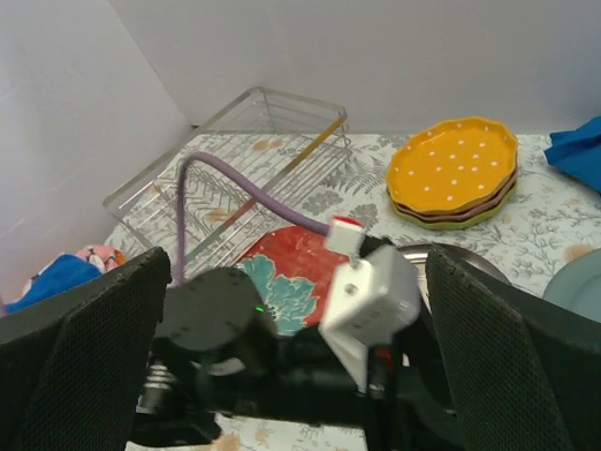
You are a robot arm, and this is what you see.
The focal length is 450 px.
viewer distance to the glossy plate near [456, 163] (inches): 26.9
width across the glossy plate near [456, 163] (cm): 19.0
